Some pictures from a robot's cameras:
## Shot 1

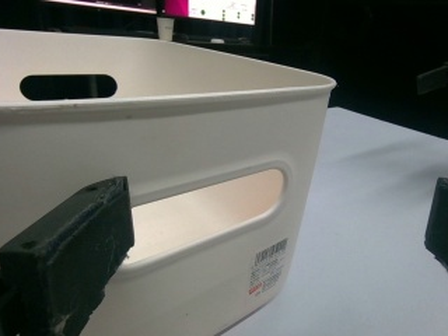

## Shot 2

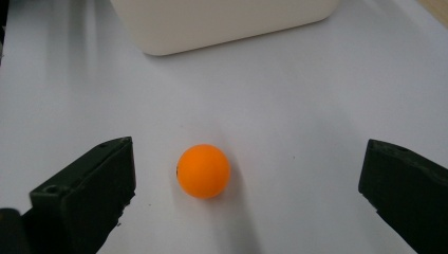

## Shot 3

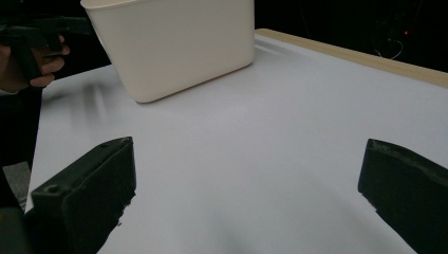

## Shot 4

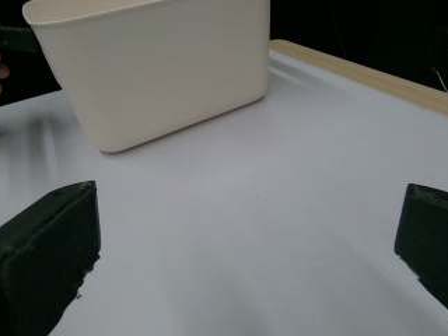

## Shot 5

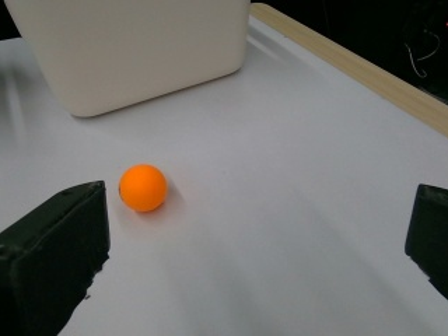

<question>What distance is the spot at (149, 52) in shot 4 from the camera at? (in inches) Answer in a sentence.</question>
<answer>The camera sees the spot at (149, 52) in shot 4 at a depth of 11.7 inches.</answer>
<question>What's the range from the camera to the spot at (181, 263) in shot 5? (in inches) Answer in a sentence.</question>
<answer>The distance between the lens and the spot at (181, 263) in shot 5 is 9.2 inches.</answer>
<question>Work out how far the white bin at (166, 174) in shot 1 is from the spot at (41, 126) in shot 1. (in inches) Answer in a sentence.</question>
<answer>The actual distance between the white bin at (166, 174) in shot 1 and the spot at (41, 126) in shot 1 is close to 1.6 inches.</answer>
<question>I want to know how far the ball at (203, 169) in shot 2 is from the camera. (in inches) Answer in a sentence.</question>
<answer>Seen from the camera, the ball at (203, 169) in shot 2 lies at a depth of 6.3 inches.</answer>
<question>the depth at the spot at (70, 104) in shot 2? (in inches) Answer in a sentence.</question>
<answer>The depth of the spot at (70, 104) in shot 2 is 9.0 inches.</answer>
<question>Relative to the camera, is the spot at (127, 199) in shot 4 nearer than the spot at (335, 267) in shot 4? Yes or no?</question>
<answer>No</answer>
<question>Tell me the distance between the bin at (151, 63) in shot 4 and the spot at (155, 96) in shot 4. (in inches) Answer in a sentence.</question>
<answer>Going straight from the bin at (151, 63) in shot 4 to the spot at (155, 96) in shot 4 covers 1.4 inches.</answer>
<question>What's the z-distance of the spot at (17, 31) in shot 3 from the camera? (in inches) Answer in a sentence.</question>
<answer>Relative to the camera, the spot at (17, 31) in shot 3 sits at a depth of 11.3 inches.</answer>
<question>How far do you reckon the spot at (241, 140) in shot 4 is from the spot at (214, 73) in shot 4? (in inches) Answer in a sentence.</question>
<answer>Measured point to point, the spot at (241, 140) in shot 4 and the spot at (214, 73) in shot 4 are 3.3 inches apart.</answer>
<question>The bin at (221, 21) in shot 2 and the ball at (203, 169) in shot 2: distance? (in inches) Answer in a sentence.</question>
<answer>The actual distance between the bin at (221, 21) in shot 2 and the ball at (203, 169) in shot 2 is close to 5.9 inches.</answer>
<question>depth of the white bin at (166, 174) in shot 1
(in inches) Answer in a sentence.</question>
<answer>Seen from the camera, the white bin at (166, 174) in shot 1 lies at a depth of 4.4 inches.</answer>
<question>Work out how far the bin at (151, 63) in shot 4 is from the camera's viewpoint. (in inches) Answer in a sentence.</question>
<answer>Looking through the camera, the bin at (151, 63) in shot 4 is about 12.0 inches away.</answer>
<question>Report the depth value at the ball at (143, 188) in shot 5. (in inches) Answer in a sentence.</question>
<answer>The depth of the ball at (143, 188) in shot 5 is 9.7 inches.</answer>
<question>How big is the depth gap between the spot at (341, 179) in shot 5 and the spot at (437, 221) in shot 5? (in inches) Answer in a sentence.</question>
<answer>The front-to-back separation from the spot at (437, 221) in shot 5 back to the spot at (341, 179) in shot 5 is 8.6 inches.</answer>
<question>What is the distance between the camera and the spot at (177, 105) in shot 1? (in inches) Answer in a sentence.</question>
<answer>The scene depth at the spot at (177, 105) in shot 1 is 4.0 inches.</answer>
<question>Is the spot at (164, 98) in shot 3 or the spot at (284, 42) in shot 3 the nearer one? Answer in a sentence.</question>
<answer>Measured from the camera, the closer of the spot at (164, 98) in shot 3 and the spot at (284, 42) in shot 3 is the spot at (164, 98) in shot 3.</answer>
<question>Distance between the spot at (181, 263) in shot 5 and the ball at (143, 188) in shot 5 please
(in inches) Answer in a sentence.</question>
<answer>From the spot at (181, 263) in shot 5 to the ball at (143, 188) in shot 5 it is 2.6 inches.</answer>
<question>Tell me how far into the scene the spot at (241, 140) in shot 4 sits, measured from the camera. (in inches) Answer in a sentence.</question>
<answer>Along the camera's viewing axis, the spot at (241, 140) in shot 4 is 13.7 inches out.</answer>
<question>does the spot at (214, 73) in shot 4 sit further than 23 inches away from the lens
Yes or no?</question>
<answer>No</answer>
